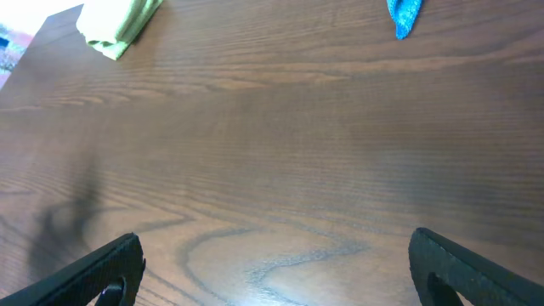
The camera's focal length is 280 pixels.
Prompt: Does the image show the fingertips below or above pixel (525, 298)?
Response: Above

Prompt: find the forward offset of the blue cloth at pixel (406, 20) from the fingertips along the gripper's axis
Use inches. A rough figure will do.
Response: 10

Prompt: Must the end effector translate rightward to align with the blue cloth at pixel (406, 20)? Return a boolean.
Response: True

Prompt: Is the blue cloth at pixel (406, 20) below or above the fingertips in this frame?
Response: Above

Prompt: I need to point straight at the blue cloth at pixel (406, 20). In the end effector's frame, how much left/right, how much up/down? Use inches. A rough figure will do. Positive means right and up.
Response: 6, 3

